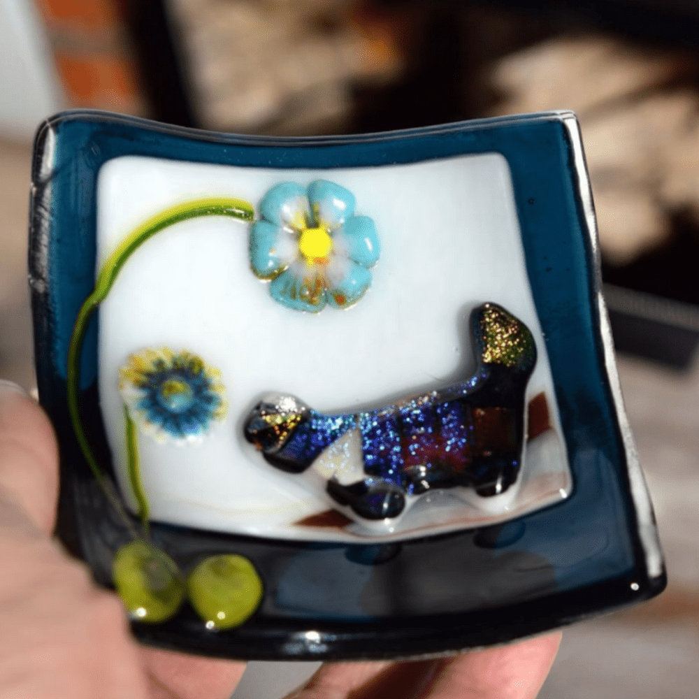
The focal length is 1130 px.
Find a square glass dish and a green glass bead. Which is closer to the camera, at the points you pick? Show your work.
Square glass dish: at (333, 385), depth ≈ 20.2 cm
Green glass bead: at (147, 581), depth ≈ 17.9 cm
Compare the depths: 17.9 < 20.2
Closer: green glass bead
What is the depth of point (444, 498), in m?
0.191
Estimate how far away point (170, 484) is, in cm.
19.5
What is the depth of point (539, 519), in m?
0.184
